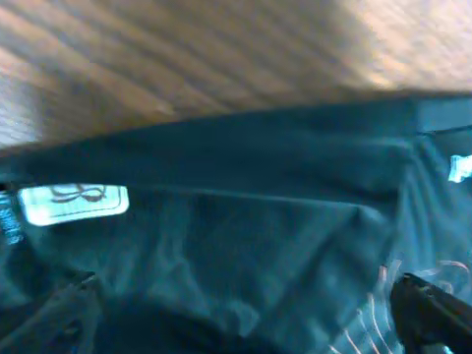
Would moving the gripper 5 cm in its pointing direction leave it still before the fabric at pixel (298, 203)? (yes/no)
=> yes
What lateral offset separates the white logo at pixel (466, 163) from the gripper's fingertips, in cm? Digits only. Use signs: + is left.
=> -13.6
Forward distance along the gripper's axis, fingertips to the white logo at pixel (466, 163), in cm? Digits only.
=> 11.0
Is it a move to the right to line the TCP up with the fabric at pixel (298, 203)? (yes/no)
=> yes
